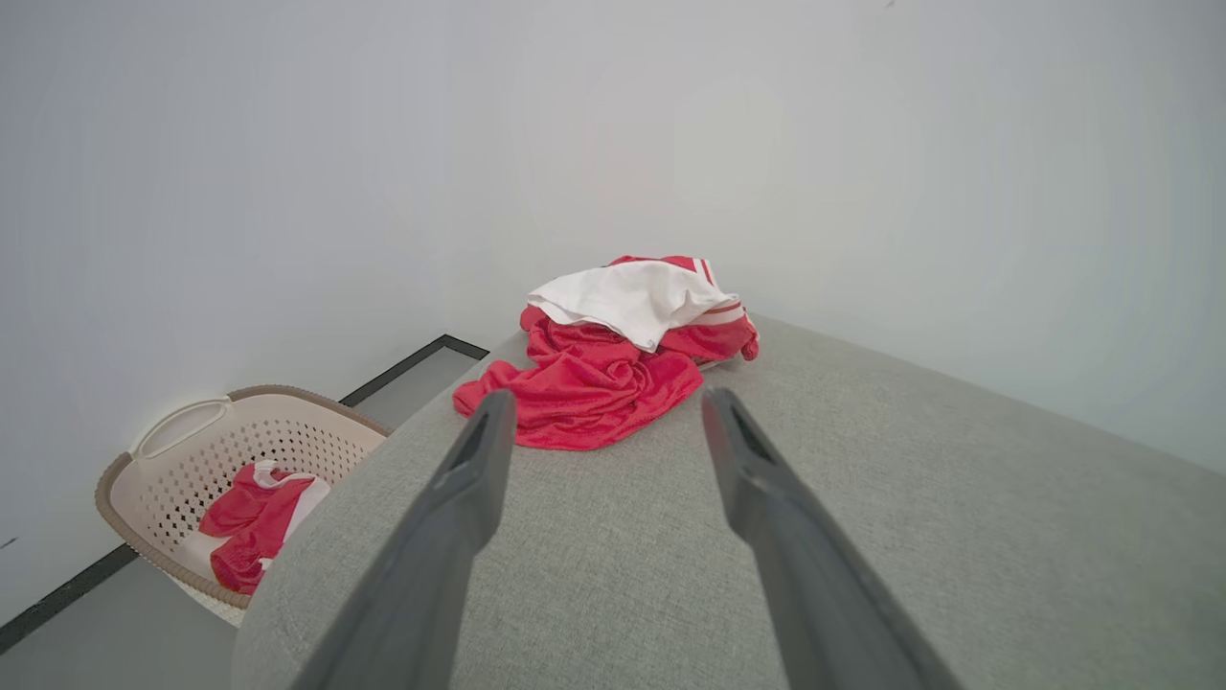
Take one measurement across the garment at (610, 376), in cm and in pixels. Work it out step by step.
Physical size ≈ 12.2 cm
Edges: (559, 293), (642, 427)
Size in pixels = √((642 - 559)² + (427 - 293)²) = 158 px
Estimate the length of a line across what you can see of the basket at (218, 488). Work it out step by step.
Physical size ≈ 24.8 cm
Edges: (157, 566), (297, 388)
Size in pixels = √((297 - 157)² + (566 - 388)²) = 226 px
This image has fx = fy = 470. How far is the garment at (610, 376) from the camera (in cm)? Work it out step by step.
Depth = focal length · physical size / size in pixels = 470 · 12.2 / 158 = 36.3 cm
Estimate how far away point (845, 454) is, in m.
0.345
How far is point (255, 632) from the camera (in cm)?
21.5
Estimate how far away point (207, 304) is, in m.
0.542
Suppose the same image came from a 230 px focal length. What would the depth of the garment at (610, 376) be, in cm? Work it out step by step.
Depth = focal length · physical size / size in pixels = 230 · 12.2 / 158 = 17.8 cm
